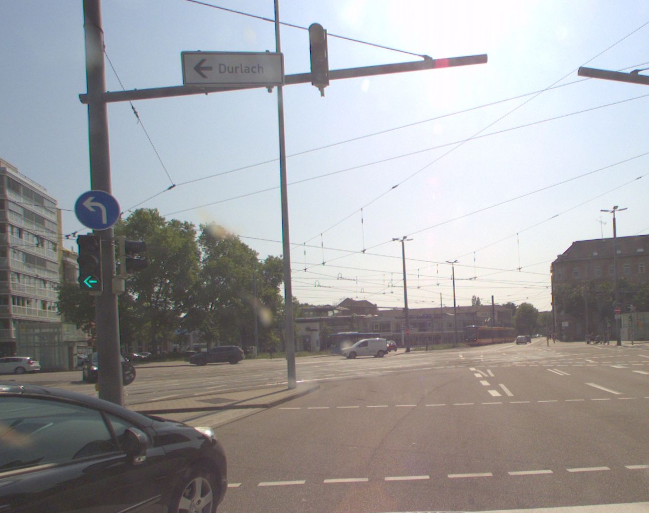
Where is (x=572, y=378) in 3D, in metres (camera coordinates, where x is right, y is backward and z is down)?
(9.08, -14.97, 4.24)

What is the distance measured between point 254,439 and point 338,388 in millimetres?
7827

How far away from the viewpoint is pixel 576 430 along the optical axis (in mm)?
6465

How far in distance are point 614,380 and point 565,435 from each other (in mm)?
9630

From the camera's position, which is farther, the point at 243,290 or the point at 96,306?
the point at 243,290

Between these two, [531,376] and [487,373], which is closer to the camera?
[531,376]

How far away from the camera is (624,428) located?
6.32m

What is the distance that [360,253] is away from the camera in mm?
21114

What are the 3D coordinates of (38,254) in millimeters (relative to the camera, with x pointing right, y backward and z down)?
(-35447, -68564, 464)

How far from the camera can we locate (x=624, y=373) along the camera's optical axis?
15.6 meters

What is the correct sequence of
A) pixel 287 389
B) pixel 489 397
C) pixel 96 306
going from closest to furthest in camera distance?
pixel 489 397
pixel 287 389
pixel 96 306

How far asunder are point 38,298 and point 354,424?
68820 mm

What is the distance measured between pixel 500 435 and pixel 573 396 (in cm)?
540

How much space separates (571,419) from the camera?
740 centimetres

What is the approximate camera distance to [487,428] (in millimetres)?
7092

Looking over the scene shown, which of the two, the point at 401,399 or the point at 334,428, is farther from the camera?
the point at 401,399

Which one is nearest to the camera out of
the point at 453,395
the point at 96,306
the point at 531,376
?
the point at 453,395

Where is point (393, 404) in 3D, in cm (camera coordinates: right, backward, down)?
(165, -1062, 349)

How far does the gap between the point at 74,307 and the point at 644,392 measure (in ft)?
206

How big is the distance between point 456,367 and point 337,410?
13.2 m

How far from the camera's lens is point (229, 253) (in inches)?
2842

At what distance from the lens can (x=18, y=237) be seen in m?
64.9

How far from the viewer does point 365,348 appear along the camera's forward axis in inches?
1675
